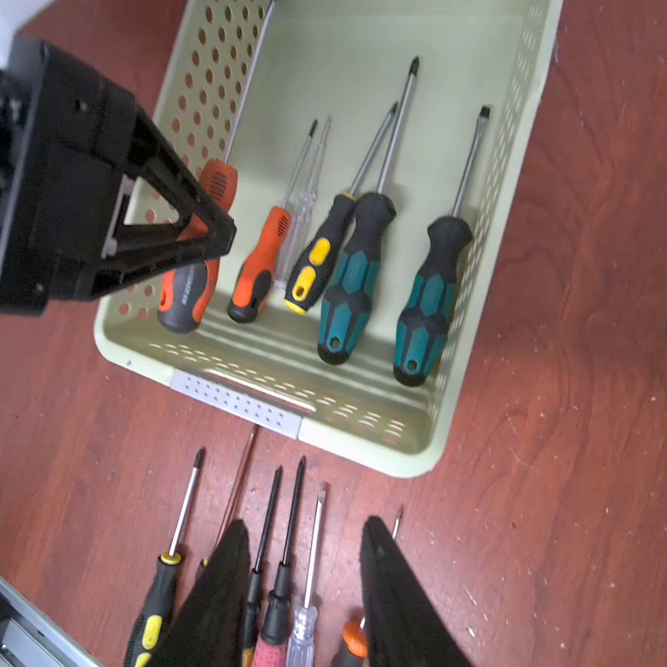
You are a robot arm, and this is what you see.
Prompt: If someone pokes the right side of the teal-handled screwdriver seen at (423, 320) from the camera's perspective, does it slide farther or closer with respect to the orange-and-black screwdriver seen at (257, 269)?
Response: closer

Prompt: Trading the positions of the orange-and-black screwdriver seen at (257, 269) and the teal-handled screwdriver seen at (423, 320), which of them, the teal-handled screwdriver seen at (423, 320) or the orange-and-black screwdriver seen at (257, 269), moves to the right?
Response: the orange-and-black screwdriver

